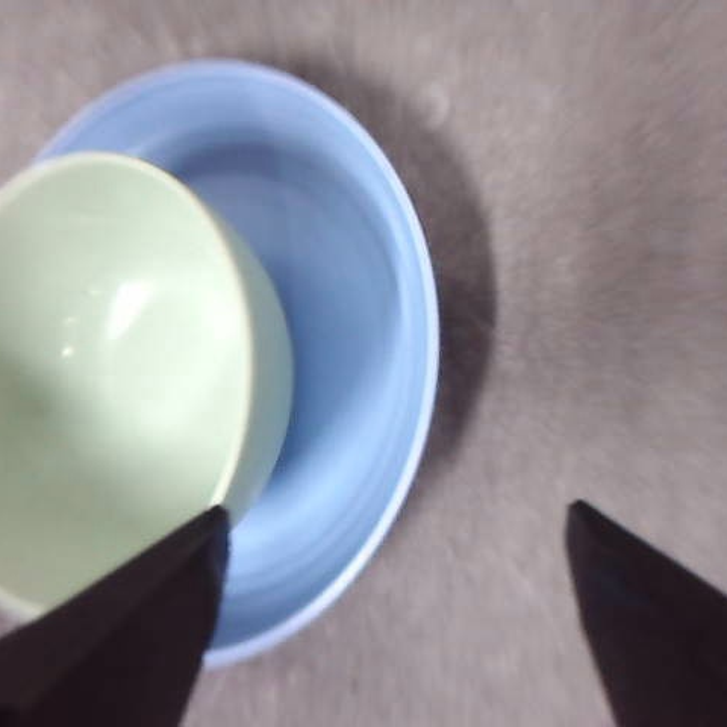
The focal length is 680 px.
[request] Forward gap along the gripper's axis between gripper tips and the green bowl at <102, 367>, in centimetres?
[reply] ~14.8 centimetres
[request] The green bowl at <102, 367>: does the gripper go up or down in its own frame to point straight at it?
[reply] down
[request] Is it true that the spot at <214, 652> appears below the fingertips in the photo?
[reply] yes
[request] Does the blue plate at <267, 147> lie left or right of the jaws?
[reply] left
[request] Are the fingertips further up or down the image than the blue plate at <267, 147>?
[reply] down
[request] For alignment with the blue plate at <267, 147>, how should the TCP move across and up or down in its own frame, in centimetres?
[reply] left by 4.6 centimetres, up by 5.5 centimetres
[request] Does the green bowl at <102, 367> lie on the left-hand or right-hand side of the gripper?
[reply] left
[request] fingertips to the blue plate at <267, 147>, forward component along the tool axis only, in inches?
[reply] ~5.9 inches
